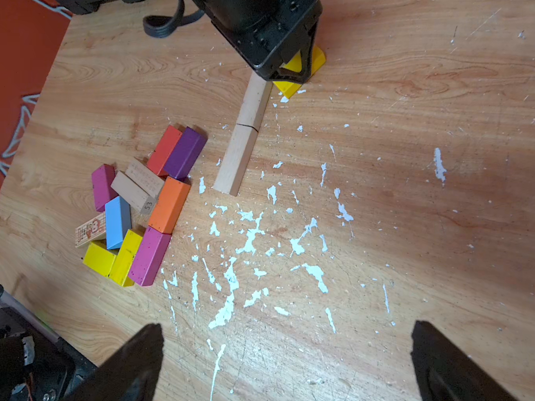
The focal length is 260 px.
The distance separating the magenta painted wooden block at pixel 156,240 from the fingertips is twenty-seven centimetres.
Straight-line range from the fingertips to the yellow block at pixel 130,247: thirty centimetres.
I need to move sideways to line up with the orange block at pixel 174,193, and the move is fourteen centimetres to the left.
